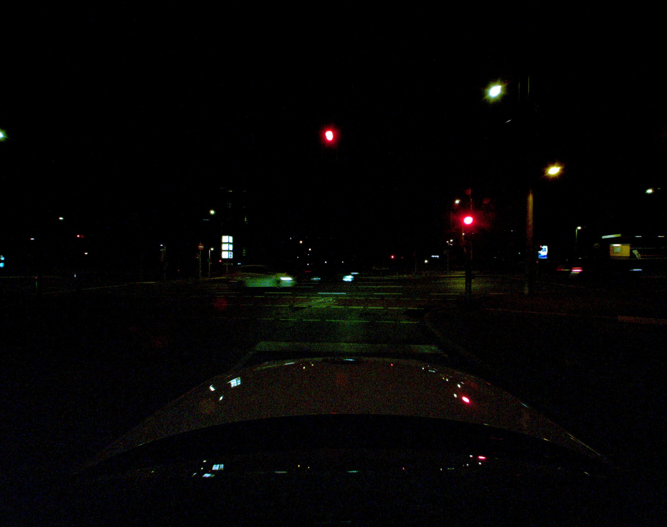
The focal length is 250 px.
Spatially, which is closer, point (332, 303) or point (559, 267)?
point (332, 303)

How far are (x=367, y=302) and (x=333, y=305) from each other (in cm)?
152

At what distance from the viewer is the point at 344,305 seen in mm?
9534

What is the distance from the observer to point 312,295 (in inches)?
500

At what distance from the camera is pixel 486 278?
68.8ft

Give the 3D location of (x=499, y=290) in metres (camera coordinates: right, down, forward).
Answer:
(8.91, 1.57, 13.82)

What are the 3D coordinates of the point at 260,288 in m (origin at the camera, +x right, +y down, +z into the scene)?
(-5.06, 1.72, 16.33)

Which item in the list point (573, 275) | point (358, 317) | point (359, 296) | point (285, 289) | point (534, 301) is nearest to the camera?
point (358, 317)

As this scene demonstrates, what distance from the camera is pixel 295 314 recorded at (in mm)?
7789

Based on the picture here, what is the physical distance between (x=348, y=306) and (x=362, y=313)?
1.41 meters

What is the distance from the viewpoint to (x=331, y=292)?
13.5 meters

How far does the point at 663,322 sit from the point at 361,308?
7.20 metres

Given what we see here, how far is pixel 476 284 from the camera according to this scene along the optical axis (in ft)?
56.3

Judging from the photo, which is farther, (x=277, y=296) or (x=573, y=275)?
(x=573, y=275)

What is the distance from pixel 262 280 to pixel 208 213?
53.3 metres

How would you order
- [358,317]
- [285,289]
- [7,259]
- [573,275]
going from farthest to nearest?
[7,259] > [573,275] > [285,289] > [358,317]

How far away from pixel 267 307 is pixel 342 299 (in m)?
3.30

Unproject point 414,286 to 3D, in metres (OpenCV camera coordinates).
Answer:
(5.13, 1.61, 16.82)

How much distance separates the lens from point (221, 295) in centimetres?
1285

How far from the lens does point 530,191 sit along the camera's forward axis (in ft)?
37.2

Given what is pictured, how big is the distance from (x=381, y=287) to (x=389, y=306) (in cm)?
707

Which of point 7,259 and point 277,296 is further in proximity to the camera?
point 7,259

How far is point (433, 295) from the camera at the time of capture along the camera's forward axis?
1261 cm
